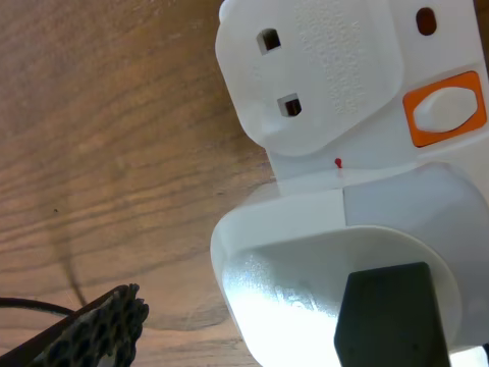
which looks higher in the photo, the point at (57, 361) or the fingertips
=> The fingertips
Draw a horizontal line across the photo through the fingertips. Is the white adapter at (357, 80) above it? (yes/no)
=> Yes
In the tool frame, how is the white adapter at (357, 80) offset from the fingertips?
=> Right by 18 millimeters / up by 59 millimeters / forward by 20 millimeters
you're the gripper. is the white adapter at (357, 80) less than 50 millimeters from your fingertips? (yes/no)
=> No
